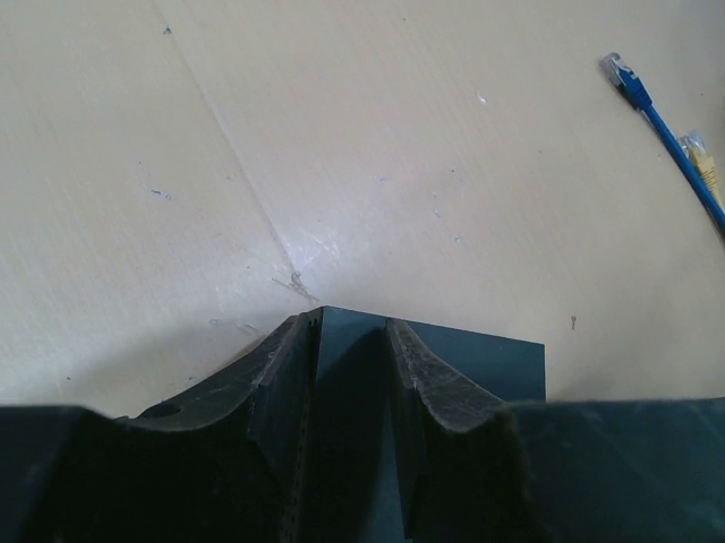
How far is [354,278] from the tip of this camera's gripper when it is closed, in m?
0.032

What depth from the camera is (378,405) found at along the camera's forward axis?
0.465 ft

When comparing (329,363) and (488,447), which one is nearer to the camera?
(488,447)

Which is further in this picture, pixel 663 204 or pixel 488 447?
pixel 663 204

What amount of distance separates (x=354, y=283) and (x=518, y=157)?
124mm

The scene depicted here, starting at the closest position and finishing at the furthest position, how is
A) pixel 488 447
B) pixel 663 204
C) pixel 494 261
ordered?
pixel 488 447 < pixel 494 261 < pixel 663 204

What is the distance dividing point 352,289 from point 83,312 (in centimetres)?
9.2

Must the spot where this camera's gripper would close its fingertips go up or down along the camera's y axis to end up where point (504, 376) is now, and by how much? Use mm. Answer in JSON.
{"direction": "down", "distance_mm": 21}

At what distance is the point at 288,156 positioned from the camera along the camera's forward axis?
0.578ft

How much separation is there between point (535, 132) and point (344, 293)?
0.154 metres

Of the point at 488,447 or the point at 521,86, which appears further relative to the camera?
the point at 521,86

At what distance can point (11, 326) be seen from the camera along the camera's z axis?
0.126 meters

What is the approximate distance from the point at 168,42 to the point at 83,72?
3.3 centimetres

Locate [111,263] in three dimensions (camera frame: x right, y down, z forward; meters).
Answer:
(-0.081, -0.005, 0.140)

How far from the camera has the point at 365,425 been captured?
5.43 inches

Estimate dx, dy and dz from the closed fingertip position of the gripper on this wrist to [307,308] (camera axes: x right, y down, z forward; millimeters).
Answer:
(-16, -5, 17)

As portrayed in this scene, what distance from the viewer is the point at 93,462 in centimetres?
3.5

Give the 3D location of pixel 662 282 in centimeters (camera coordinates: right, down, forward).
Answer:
(18.3, 0.3, 27.1)

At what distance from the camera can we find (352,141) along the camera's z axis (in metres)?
0.191

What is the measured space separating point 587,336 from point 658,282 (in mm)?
80

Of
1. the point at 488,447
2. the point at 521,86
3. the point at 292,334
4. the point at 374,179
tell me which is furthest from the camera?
the point at 521,86

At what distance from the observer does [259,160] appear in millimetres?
170

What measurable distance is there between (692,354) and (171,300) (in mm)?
295

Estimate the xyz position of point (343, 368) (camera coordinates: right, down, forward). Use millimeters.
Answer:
(-7, 29, 140)

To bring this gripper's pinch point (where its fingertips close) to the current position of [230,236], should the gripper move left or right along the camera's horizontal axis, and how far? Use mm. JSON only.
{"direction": "left", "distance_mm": 43}

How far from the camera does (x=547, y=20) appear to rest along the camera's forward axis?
0.277 meters

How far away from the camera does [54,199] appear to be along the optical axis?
0.137 metres
